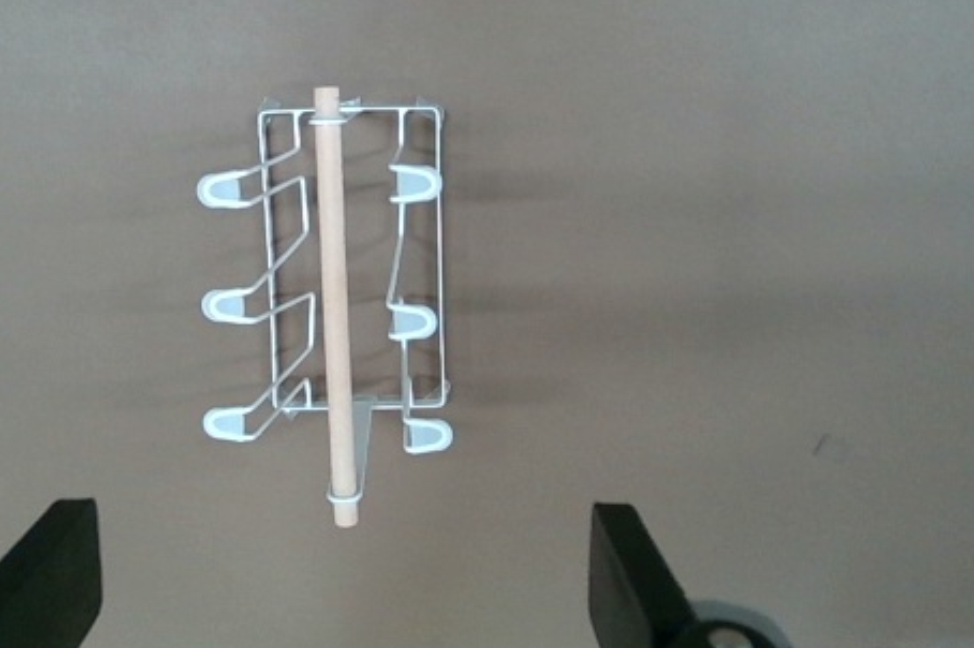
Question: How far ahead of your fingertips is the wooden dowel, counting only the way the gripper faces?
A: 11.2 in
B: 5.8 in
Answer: A

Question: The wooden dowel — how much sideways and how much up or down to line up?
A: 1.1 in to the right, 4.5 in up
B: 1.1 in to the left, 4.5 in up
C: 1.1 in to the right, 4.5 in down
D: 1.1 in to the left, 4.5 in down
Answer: B

